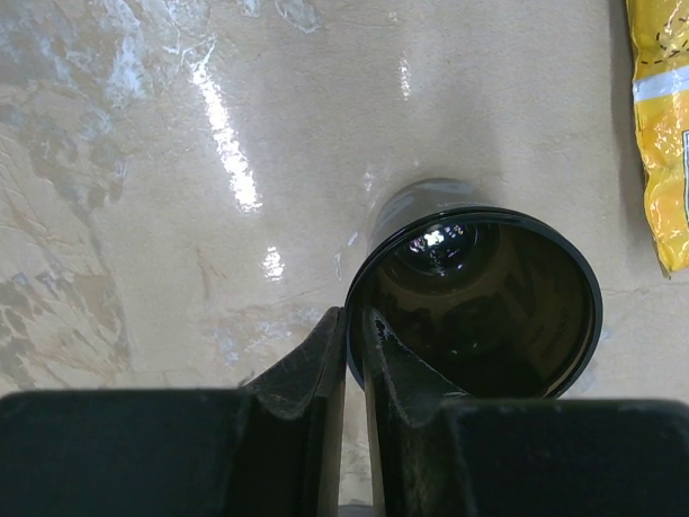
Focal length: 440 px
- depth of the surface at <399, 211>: 19.4 cm.
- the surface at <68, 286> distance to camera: 26.9 cm.
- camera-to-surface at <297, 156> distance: 23.0 cm.
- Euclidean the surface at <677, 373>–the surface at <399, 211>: 22.8 cm.
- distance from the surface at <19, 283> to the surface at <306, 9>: 23.0 cm.
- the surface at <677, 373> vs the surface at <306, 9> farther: The surface at <677, 373>.
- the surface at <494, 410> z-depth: 3.2 cm.
